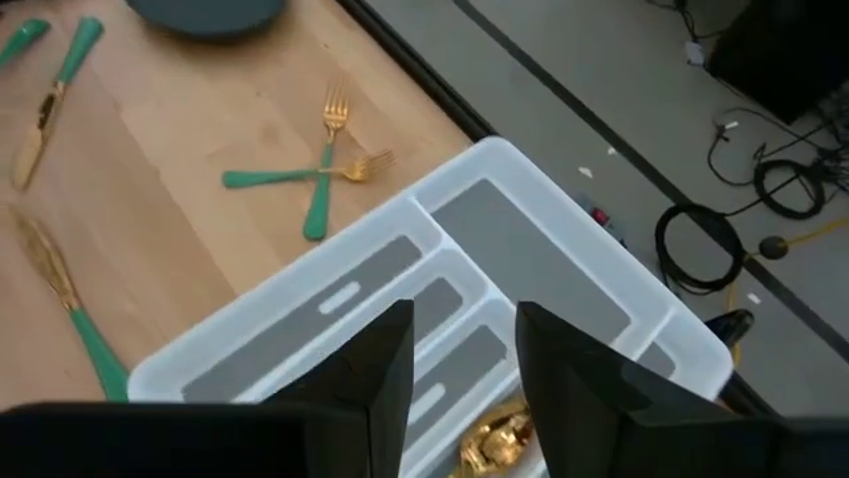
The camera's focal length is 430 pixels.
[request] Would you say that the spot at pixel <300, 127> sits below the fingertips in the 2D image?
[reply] No
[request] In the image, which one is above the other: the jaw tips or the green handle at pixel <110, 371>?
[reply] The jaw tips
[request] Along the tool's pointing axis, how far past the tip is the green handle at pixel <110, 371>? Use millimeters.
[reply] About 182 mm
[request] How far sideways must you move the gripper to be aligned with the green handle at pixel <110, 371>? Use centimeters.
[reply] 26 cm left
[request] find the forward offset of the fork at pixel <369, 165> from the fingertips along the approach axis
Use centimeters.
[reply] About 37 cm
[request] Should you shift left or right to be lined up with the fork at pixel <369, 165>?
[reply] Left
